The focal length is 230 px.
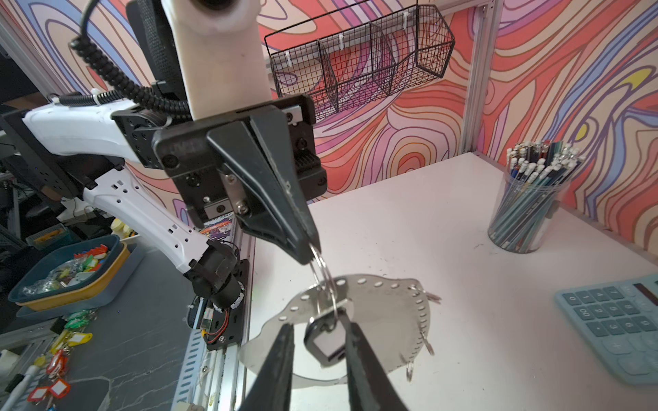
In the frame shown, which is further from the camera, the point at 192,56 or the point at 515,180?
the point at 515,180

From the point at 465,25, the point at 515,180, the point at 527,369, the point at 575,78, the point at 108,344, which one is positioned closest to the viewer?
the point at 527,369

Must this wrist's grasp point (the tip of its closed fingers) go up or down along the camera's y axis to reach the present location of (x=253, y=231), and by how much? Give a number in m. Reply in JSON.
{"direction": "up", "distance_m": 0.035}

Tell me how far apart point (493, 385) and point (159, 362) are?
0.58 meters

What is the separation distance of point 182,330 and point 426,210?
0.62m

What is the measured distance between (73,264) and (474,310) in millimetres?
963

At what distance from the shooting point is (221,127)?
5.04 inches

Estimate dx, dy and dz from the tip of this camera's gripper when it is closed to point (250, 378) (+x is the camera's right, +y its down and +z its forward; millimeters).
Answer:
(-117, 229, 303)

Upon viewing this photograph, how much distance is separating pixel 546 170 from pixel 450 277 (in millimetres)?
224

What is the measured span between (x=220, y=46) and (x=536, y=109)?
71.0cm

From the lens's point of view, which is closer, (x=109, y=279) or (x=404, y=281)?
(x=404, y=281)

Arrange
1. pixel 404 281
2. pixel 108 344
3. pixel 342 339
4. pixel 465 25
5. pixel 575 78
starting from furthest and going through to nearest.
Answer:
1. pixel 465 25
2. pixel 108 344
3. pixel 575 78
4. pixel 404 281
5. pixel 342 339

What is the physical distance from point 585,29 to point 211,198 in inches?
26.98

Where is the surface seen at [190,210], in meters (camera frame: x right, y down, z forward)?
(-0.088, 0.003, 0.158)

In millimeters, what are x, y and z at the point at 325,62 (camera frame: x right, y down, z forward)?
(19, -324, 558)

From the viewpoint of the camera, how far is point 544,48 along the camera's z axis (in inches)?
19.29

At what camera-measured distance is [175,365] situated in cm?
44.2

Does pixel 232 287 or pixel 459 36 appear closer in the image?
pixel 232 287

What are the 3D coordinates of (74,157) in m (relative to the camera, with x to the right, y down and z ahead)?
(-0.352, -0.064, 0.332)

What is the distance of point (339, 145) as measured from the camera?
28.23 inches

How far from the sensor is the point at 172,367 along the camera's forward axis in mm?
441

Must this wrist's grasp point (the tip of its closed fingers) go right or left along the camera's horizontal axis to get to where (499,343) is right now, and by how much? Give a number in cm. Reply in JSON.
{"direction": "right", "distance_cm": 27.9}

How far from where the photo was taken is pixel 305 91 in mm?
598

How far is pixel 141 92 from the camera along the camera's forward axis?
0.487 feet

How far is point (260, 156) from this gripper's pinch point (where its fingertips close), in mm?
84

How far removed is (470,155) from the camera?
0.71 metres

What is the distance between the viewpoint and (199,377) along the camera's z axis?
414 millimetres
